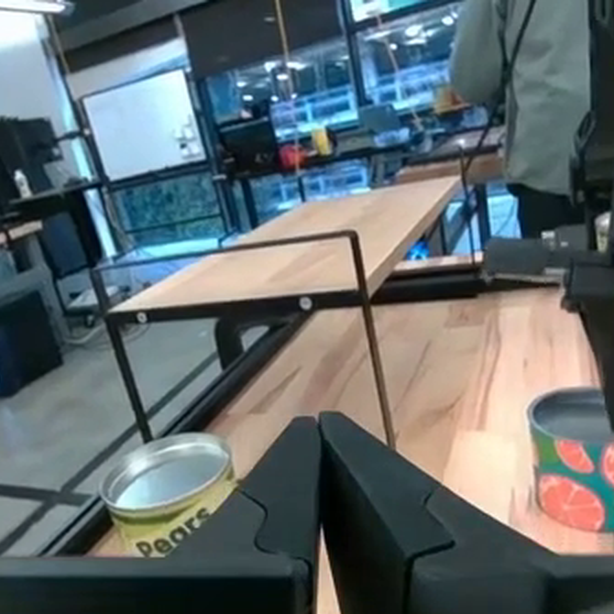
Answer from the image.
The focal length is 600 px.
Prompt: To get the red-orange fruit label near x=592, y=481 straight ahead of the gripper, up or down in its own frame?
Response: Down.

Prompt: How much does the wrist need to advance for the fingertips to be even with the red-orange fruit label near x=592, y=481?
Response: Approx. 17.4 centimetres.

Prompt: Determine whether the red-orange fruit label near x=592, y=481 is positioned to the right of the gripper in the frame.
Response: yes

